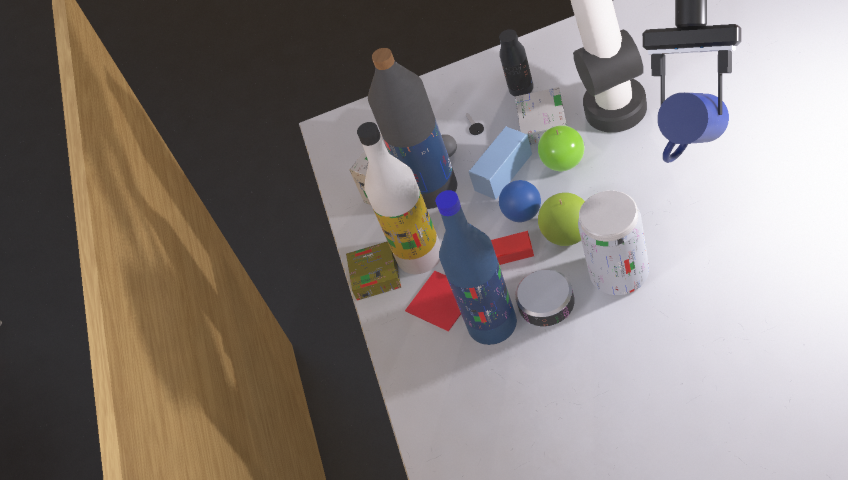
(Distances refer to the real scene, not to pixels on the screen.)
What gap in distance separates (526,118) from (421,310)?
1.277ft

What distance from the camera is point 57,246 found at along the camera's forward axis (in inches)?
116.81

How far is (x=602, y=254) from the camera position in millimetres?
1630

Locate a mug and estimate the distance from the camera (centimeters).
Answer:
(690, 121), 148.8 centimeters

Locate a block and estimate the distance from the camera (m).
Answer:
[500, 162], 1.857 m

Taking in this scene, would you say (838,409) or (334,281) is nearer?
(838,409)

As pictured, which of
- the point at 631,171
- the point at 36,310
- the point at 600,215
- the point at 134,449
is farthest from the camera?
the point at 36,310

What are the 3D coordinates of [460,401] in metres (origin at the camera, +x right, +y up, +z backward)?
(0.053, -0.234, -1.669)

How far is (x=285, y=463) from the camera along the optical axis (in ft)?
6.659

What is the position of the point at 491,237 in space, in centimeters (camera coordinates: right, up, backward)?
(10.7, 0.4, -183.5)

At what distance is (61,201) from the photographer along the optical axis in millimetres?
3065

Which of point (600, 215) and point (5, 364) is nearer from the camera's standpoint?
point (600, 215)

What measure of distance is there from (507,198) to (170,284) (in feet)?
1.738

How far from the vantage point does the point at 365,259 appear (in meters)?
1.834

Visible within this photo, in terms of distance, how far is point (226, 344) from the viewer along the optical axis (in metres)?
1.928

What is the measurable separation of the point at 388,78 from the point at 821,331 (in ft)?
2.337

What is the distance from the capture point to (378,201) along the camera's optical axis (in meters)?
1.689

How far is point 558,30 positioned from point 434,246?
20.82 inches

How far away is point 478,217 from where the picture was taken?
186.6 centimetres
